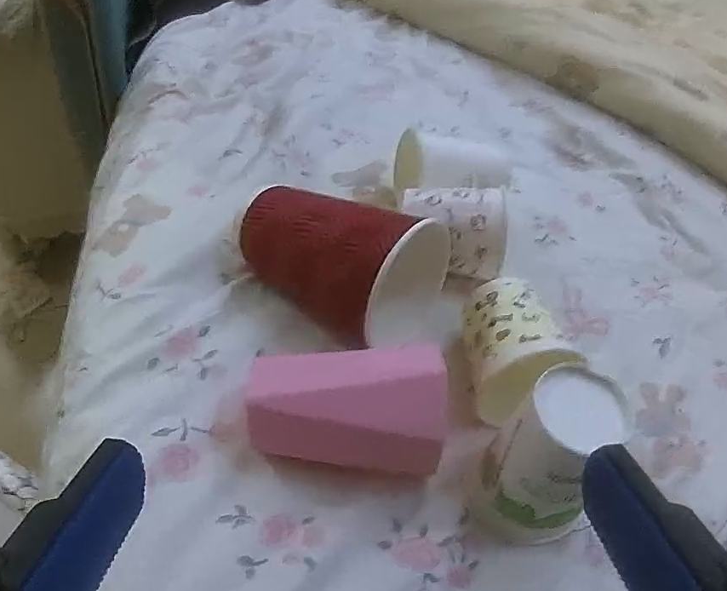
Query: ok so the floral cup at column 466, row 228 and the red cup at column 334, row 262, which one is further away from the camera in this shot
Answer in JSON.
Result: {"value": "floral cup"}
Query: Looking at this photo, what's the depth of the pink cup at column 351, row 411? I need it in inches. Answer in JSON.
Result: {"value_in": 9.4}
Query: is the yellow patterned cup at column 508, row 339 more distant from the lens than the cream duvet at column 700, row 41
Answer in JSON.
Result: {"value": false}
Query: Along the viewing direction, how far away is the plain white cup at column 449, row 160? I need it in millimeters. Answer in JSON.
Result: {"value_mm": 386}
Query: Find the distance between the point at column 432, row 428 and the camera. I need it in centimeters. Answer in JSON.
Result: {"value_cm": 23.6}
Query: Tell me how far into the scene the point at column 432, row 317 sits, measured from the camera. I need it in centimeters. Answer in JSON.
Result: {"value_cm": 35.1}
